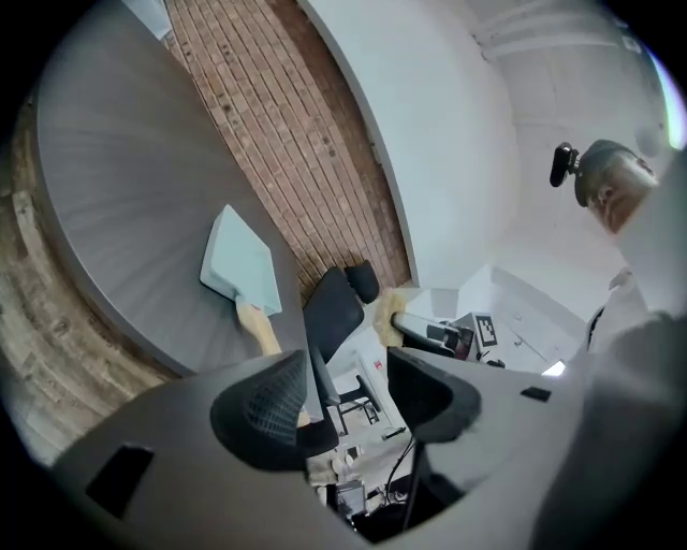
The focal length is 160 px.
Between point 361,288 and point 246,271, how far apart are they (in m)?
0.853

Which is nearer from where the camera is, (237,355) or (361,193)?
(237,355)

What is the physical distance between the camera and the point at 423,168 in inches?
29.73

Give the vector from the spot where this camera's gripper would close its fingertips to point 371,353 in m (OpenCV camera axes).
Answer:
(0.213, 0.617, 1.127)

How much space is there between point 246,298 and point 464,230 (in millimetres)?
1415

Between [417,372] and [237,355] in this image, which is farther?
[237,355]

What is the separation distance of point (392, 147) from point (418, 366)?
2.970 ft

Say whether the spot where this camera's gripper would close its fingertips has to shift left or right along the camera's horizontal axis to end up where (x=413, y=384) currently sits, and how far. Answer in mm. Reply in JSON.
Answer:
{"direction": "right", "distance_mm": 30}

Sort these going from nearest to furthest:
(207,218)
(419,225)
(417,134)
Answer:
(207,218)
(417,134)
(419,225)

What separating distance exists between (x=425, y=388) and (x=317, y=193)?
0.881 metres

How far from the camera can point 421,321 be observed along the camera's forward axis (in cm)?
20.5

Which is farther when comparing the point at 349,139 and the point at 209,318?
the point at 349,139

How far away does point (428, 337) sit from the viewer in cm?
19.3

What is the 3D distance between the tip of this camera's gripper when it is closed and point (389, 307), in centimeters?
12.8

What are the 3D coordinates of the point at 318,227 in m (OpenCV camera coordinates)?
(-0.147, -0.250, 0.875)

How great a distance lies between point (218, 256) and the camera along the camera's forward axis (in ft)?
0.744

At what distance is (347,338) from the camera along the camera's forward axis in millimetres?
1107

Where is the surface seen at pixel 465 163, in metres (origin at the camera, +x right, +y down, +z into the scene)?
(0.800, -0.722, 0.810)

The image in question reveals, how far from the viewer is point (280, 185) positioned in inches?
27.94

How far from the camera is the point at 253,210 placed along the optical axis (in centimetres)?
54.9

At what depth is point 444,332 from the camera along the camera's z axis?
200 millimetres

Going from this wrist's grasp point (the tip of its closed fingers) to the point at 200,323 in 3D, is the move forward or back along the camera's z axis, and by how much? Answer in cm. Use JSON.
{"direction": "forward", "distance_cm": 2.9}

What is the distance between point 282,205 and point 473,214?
4.446ft

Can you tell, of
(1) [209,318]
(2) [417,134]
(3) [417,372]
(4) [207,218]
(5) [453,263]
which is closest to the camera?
(3) [417,372]

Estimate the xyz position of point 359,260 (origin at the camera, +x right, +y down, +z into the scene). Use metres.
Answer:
(0.094, -0.078, 1.068)

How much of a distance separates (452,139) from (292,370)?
1.268 m

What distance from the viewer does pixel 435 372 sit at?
65 millimetres
